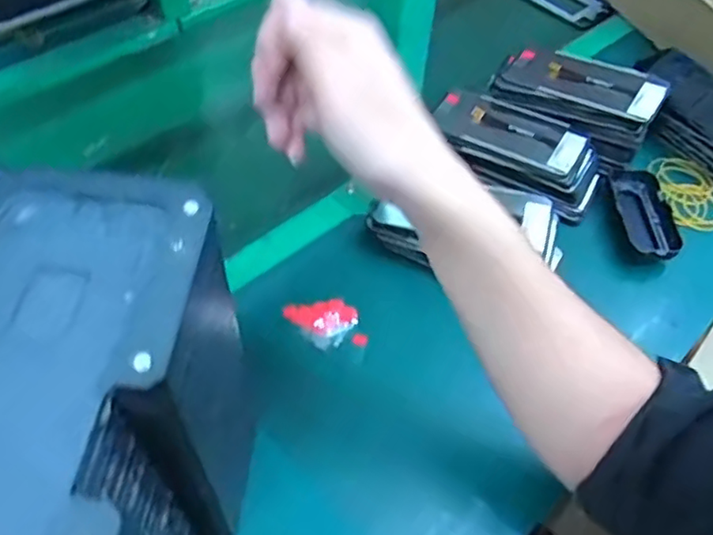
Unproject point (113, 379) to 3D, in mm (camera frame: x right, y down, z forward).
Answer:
(-90, 42, 229)

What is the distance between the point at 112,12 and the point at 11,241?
25.92 inches

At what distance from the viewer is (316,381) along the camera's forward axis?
1.708 ft

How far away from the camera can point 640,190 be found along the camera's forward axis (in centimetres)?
64.7

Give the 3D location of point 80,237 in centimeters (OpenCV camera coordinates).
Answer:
(-12.3, -1.3, 27.4)

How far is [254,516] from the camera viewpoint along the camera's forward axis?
44.5 centimetres

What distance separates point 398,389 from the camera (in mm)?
531

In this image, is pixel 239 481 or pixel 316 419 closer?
pixel 239 481

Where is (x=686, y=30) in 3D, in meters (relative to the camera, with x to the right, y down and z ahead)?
(0.414, -0.297, 0.774)

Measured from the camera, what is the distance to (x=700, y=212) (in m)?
0.651

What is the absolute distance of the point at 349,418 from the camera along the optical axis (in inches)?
20.13

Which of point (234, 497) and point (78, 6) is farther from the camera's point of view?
point (78, 6)

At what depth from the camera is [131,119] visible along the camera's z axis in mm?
771

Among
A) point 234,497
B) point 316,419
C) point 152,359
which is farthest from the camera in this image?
point 316,419

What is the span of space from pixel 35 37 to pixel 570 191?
0.667m

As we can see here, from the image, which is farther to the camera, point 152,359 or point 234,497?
point 234,497

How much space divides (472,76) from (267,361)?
0.682 m

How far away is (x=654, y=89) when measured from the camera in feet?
2.055

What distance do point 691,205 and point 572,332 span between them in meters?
0.393

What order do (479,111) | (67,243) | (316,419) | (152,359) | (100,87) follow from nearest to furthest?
1. (152,359)
2. (67,243)
3. (316,419)
4. (479,111)
5. (100,87)

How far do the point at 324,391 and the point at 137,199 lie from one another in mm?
281

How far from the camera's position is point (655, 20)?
81.5 centimetres

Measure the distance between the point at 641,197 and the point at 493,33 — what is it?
0.433 meters
